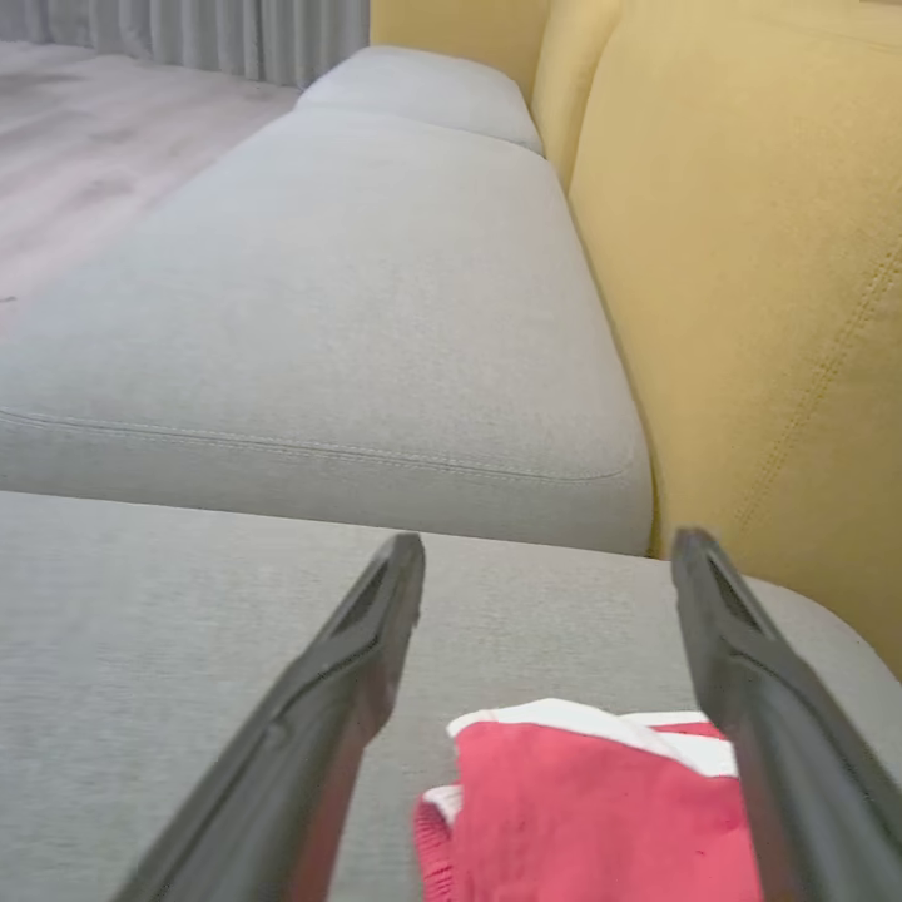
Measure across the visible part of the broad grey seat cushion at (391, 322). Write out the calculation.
Actual size ≈ 51.9 cm
Edges: (48, 287), (613, 345)
Size in pixels = √((613 − 48)² + (345 − 287)²) = 568 px
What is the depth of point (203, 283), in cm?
53.7
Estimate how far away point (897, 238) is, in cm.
34.7
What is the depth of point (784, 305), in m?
0.416
